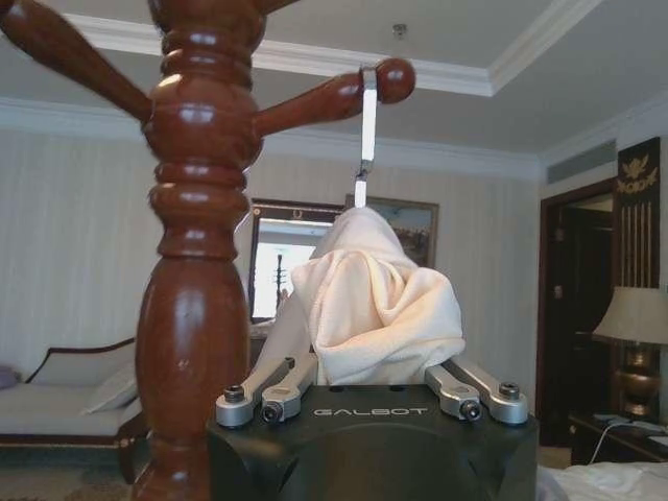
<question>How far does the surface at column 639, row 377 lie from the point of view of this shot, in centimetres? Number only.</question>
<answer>224</answer>
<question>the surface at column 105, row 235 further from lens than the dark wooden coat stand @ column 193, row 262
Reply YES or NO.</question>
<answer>YES</answer>
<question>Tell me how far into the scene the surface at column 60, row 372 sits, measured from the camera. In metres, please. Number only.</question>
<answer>2.94</answer>
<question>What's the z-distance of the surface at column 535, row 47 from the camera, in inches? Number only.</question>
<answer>84</answer>
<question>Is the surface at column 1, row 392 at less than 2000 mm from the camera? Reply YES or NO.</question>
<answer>NO</answer>
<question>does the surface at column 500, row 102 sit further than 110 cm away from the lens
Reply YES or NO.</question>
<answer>YES</answer>
